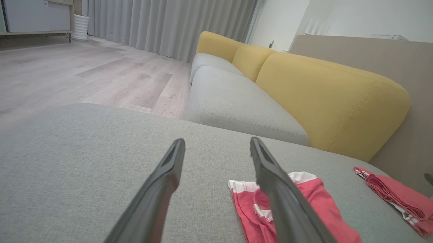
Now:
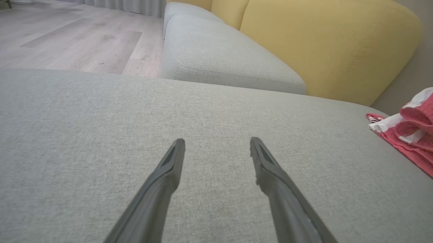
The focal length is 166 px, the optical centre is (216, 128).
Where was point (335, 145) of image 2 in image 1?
hidden
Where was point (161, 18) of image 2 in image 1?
[189, 63]
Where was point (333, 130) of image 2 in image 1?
[317, 176]
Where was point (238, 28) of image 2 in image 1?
[254, 81]
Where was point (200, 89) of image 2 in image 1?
[221, 134]
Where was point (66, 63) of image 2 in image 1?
[109, 94]
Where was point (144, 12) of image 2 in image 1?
[175, 57]
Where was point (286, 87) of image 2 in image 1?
[290, 137]
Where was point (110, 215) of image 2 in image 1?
[171, 203]
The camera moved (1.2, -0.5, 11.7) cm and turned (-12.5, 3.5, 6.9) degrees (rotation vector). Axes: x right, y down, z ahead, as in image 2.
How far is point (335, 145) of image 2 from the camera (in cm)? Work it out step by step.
In image 1: hidden, so can't triangulate
Depth by eye ≈ 24.6 cm
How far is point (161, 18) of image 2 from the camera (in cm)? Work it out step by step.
In image 1: (189, 63)
Lens distortion: small
With the camera's turn undone = (189, 63) rotated by (12.5, -3.5, -6.9) degrees = (163, 20)
Shift in x = 163 - 161 = 2 px, too small to triangulate
Depth by eye ≈ 286.8 cm
